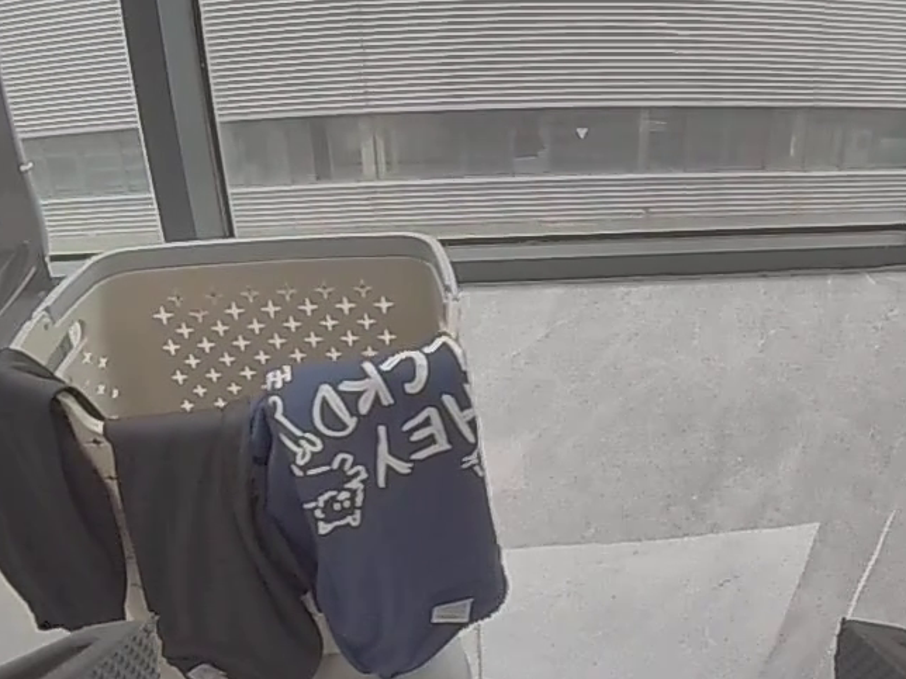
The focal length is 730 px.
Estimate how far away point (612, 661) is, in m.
0.666
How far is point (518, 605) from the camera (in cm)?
73.2
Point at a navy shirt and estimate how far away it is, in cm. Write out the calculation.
Position in the image: (377, 461)
Edge pixels: (279, 533), (486, 494)
Span in pixels = √((486 − 279)² + (533 − 494)²) = 211 px
Real span ≈ 15.7 cm
Depth = focal length × real span / span in pixels = 730 × 15.7 / 211 = 54.3 cm
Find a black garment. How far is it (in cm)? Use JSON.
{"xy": [227, 603], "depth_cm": 53.4}
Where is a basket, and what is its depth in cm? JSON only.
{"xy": [189, 326], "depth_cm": 75.8}
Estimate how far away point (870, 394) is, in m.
1.031
